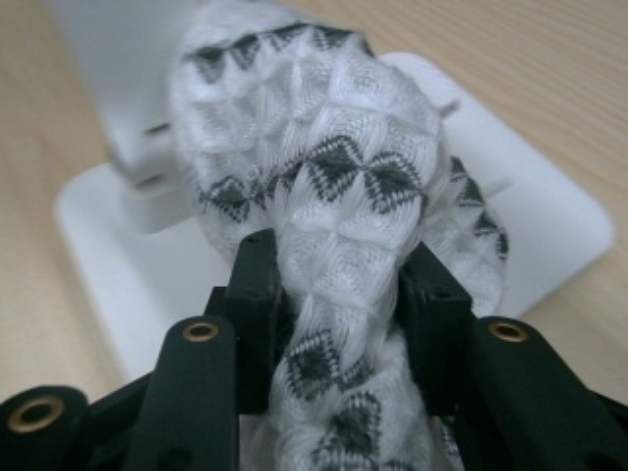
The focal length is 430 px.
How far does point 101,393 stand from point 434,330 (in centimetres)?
9.9

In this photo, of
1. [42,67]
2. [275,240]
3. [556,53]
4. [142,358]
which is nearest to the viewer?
[275,240]

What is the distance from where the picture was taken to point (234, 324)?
0.072 metres

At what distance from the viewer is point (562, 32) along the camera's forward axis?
256 mm

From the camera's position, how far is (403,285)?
8.1 cm

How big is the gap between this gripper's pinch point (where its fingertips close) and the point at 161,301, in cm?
6.0

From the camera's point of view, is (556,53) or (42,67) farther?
(556,53)

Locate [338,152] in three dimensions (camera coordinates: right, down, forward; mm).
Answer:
(4, -15, 79)

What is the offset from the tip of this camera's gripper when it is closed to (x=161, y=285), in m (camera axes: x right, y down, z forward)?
(-0.054, 0.010, 0.028)

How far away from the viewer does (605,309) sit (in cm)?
15.3

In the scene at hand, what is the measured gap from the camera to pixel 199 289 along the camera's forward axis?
0.134m

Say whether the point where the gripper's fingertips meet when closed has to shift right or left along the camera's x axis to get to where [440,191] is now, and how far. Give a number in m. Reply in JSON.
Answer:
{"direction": "right", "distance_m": 0.025}

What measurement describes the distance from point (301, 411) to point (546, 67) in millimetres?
239

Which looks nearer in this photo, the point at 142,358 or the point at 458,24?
the point at 142,358

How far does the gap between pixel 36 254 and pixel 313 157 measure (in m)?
0.121

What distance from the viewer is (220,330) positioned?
0.068 m

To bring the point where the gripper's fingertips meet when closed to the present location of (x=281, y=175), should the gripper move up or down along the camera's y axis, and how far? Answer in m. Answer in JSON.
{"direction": "up", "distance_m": 0.018}

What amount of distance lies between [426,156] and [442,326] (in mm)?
31

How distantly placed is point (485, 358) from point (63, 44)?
0.248 metres

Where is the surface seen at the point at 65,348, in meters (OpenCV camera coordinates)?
(-0.077, 0.035, 0.128)

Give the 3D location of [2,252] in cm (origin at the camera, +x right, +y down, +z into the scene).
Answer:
(-11.1, 0.6, 14.5)

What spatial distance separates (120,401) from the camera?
6.2 centimetres

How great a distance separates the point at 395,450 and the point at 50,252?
13.6 cm

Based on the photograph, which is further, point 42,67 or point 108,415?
point 42,67

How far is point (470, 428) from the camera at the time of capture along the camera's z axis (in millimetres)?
69

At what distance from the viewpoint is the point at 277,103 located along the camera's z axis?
86mm

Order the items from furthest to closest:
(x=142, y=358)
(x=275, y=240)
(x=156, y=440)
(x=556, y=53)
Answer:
1. (x=556, y=53)
2. (x=142, y=358)
3. (x=275, y=240)
4. (x=156, y=440)
